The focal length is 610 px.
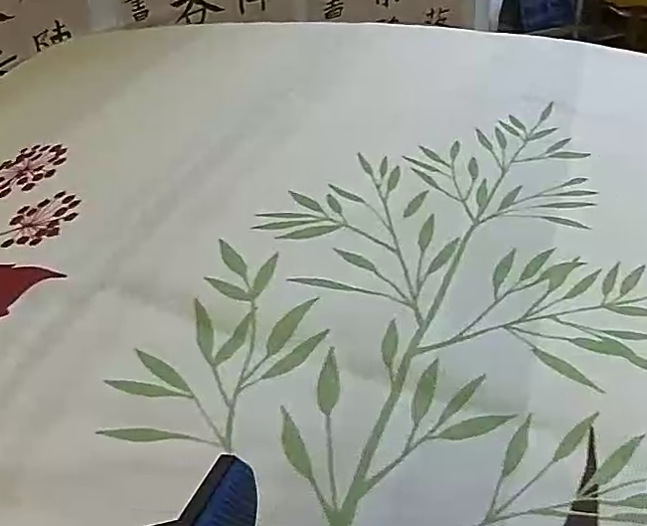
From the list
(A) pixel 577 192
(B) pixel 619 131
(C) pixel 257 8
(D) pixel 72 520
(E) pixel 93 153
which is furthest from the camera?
(C) pixel 257 8

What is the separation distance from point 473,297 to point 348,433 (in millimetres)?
67

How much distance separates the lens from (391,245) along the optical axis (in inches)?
8.93

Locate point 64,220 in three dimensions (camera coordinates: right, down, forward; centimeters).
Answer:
(-12.3, -2.1, 26.8)

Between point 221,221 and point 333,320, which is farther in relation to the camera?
point 221,221

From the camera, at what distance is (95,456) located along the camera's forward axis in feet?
0.547

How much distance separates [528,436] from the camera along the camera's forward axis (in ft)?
0.514

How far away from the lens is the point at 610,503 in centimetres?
13.6

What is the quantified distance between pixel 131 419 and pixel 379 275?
9.7 centimetres

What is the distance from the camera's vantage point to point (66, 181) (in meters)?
0.296

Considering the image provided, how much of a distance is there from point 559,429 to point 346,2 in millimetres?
887

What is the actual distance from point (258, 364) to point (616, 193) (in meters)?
0.167

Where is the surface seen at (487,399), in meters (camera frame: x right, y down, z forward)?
(0.047, 0.039, 0.168)

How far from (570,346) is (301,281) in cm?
9.5

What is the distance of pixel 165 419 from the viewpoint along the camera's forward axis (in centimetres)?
17.5

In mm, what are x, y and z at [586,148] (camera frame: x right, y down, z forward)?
(124, -57, 270)

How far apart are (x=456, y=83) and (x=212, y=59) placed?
0.172m

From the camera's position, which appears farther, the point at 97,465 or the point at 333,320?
the point at 333,320

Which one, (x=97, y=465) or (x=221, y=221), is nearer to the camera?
(x=97, y=465)

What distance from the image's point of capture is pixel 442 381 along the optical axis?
0.175 meters

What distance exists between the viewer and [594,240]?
8.57 inches

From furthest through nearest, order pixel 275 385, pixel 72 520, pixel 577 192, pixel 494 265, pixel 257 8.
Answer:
pixel 257 8 > pixel 577 192 > pixel 494 265 > pixel 275 385 > pixel 72 520

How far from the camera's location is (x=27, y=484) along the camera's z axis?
0.161 meters
